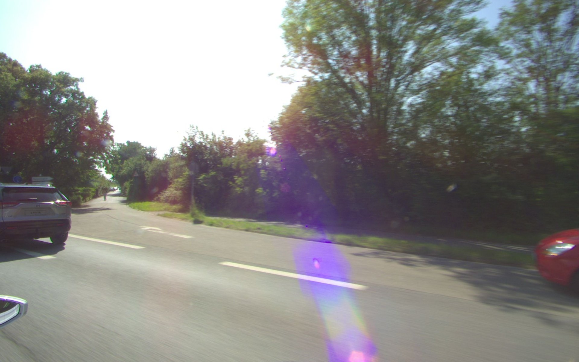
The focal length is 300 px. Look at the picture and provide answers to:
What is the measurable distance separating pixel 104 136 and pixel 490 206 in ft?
104

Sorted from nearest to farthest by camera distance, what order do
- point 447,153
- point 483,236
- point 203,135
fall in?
point 483,236 → point 447,153 → point 203,135

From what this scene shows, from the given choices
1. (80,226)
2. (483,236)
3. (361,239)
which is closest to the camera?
(80,226)

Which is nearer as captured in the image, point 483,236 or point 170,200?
point 483,236

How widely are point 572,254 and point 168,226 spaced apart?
13.0 metres

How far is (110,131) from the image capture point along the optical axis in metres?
29.5

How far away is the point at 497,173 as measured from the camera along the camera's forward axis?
1226 cm

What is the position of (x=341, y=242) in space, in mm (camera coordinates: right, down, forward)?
(1571, 1630, 9031)

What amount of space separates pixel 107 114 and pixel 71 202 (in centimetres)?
2585

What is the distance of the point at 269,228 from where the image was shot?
1163 cm

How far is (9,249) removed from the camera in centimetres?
745

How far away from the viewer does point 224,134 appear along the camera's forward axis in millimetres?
24019

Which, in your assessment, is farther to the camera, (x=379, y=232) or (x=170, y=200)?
(x=170, y=200)

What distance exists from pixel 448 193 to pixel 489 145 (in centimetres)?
353

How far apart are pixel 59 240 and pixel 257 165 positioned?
13066 mm

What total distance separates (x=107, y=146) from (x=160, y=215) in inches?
735

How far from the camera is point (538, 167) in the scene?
1096 centimetres

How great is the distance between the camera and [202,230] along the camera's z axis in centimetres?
1187

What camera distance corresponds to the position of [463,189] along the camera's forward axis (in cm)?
1175

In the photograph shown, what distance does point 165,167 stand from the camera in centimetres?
4048

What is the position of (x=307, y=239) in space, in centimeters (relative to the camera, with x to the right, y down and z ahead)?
(57, 166, 976)

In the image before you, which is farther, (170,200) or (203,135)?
(170,200)

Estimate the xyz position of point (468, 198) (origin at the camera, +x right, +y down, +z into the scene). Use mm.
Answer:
(6908, 460, 11478)
